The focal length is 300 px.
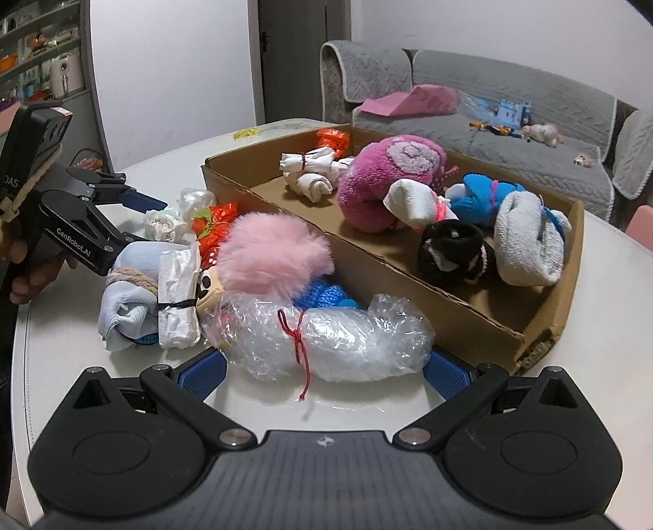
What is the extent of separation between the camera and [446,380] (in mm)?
107

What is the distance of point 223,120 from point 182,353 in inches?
63.35

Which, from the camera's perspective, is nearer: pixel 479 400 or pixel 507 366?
pixel 479 400

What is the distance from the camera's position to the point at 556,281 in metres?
0.135

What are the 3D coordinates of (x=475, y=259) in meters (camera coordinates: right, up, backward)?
(0.090, 0.011, -0.168)

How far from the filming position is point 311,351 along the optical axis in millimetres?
122

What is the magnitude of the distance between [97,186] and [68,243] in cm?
10.5

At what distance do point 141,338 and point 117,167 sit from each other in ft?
4.750

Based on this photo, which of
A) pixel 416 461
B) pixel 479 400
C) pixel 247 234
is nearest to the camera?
pixel 416 461

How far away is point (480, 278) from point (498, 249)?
4.9 centimetres

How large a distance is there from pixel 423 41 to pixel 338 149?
1.725 m

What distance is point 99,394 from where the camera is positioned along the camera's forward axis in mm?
67

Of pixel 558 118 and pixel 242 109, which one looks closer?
pixel 558 118

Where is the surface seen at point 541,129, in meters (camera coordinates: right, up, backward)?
(0.856, 0.590, -0.869)

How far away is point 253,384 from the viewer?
14.8 centimetres

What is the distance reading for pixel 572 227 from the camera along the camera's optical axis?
0.180 meters

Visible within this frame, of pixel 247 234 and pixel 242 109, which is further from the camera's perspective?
pixel 242 109

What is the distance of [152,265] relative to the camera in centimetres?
15.7

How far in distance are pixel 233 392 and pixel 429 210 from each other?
0.153 m

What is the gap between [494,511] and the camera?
0.108 feet

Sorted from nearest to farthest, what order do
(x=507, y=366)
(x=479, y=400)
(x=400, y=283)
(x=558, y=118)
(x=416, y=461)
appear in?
(x=416, y=461) < (x=479, y=400) < (x=507, y=366) < (x=400, y=283) < (x=558, y=118)

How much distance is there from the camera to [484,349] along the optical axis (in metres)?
0.121

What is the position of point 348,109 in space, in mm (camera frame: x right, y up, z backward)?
(109, 806, -1288)
